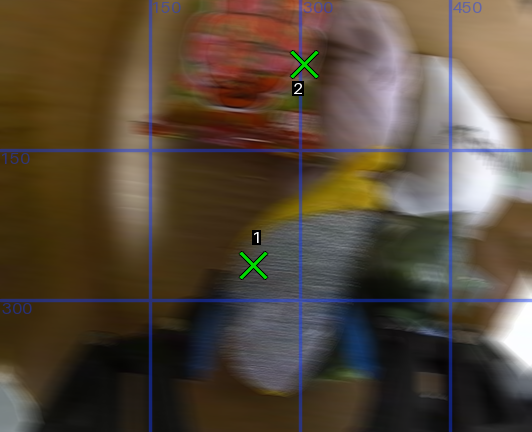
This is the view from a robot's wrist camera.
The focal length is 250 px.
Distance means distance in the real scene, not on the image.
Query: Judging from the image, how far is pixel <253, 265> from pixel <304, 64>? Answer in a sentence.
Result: They're about 3.4 in apart.
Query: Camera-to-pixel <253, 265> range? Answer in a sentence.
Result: Its depth is about 3.9 in.
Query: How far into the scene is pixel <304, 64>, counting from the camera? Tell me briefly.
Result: 3.6 in, roughly.
